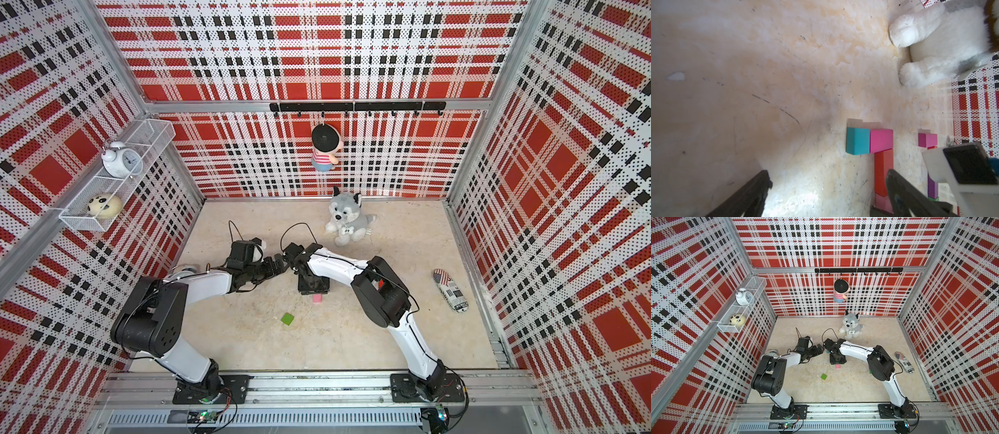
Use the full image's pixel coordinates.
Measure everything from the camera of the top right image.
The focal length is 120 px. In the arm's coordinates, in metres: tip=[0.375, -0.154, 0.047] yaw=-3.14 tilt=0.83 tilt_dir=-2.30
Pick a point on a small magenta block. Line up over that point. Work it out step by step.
Small magenta block: pixel (927, 140)
Where the gripper would land: (806, 164)
Error right in the picture: about 0.305 m
Error up in the picture: about 0.000 m
Picture right, in the arm's axes = (cos(yaw), sin(yaw)) = (cos(-3.14), sin(-3.14)) = (-1.000, -0.002)
Picture up, in the arm's axes = (-sin(yaw), cos(yaw)) = (0.002, -1.000)
Move = error right * picture right + error up * picture up = 0.305 * (-1.000, -0.002) + 0.000 * (0.002, -1.000) = (-0.305, -0.001) m
Target = tip + move = (0.375, -0.154) + (-0.305, -0.001) = (0.070, -0.155) m
Length of the move = sqrt((-0.305)^2 + (-0.001)^2) = 0.305 m
Lined up before the move (within 0.02 m)? 0.305 >= 0.02, so no
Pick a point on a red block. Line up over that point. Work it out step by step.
Red block: pixel (883, 169)
Where the gripper would land: (806, 164)
Error right in the picture: about 0.117 m
Error up in the picture: about -0.024 m
Picture right, in the arm's axes = (cos(yaw), sin(yaw)) = (cos(-3.14), sin(-3.14)) = (-1.000, -0.002)
Picture up, in the arm's axes = (-sin(yaw), cos(yaw)) = (0.002, -1.000)
Move = error right * picture right + error up * picture up = 0.117 * (-1.000, -0.002) + (-0.024) * (0.002, -1.000) = (-0.117, 0.024) m
Target = tip + move = (0.375, -0.154) + (-0.117, 0.024) = (0.258, -0.130) m
Length of the move = sqrt((-0.117)^2 + 0.024^2) = 0.119 m
Lined up before the move (within 0.02 m)? 0.119 >= 0.02, so no
